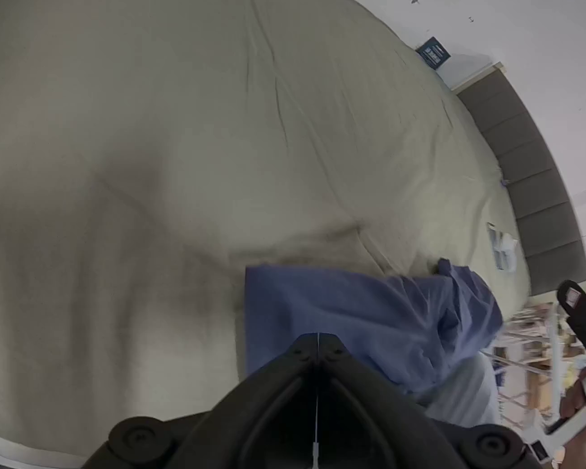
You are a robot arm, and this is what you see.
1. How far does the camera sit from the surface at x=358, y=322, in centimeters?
I'd estimate 16.6 cm.
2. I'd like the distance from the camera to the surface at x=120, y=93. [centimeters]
Maybe 14.7 cm.
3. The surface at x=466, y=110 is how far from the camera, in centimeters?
Around 96.8 cm.
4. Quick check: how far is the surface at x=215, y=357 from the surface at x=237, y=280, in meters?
About 0.051 m, straight-line.
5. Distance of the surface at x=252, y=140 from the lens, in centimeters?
Around 20.3 cm.
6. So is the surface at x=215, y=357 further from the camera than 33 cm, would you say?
Nope.
